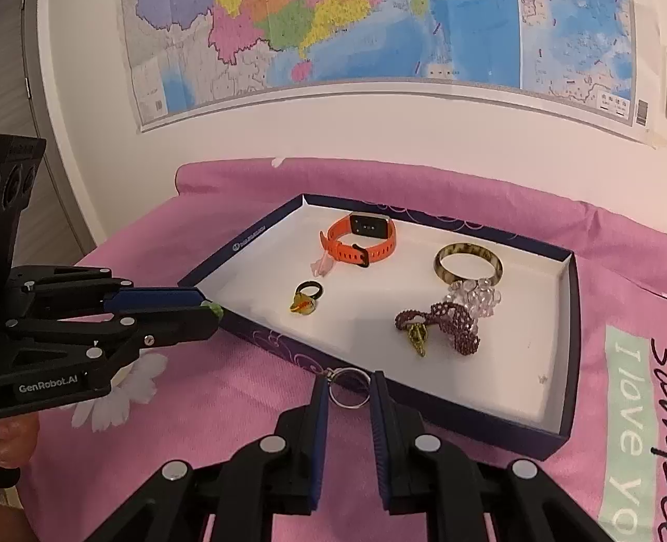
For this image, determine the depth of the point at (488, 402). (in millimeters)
About 165 millimeters from the camera.
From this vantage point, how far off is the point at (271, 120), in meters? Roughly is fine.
I'd estimate 0.45 meters.
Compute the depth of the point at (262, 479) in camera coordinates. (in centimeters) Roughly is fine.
6 centimeters from the camera.
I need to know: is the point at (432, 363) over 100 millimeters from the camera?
yes
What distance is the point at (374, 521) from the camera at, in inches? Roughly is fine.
That's 5 inches.
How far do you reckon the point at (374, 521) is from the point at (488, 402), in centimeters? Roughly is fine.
The distance is about 10 centimeters.
